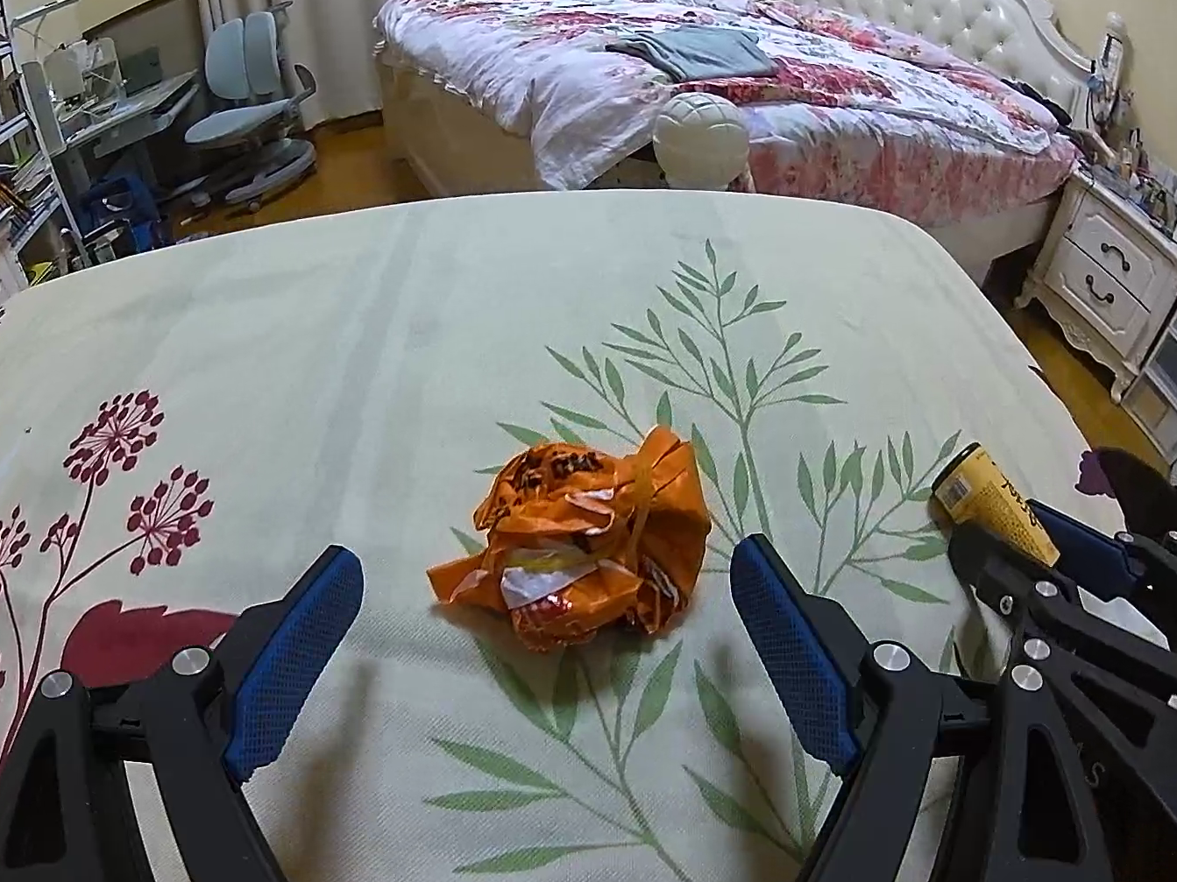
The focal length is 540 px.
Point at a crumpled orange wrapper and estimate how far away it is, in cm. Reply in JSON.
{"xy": [582, 546], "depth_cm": 10.8}
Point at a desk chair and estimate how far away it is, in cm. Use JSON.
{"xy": [249, 81], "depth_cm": 169.1}
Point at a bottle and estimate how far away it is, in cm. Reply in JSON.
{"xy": [989, 502], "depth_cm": 11.9}
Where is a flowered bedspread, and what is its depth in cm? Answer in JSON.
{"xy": [363, 362], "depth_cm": 19.6}
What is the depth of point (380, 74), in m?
1.66
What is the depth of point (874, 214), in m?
0.29
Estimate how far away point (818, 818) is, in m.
0.09
